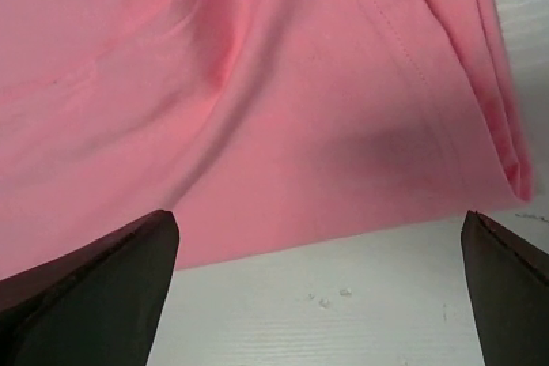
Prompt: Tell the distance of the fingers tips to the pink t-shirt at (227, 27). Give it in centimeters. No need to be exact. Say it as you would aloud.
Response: eleven centimetres

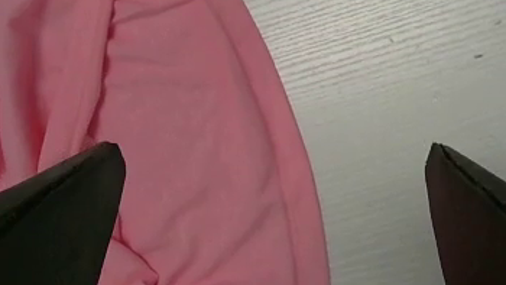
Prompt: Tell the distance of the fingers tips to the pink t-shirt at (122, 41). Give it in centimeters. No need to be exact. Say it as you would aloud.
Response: twenty-seven centimetres

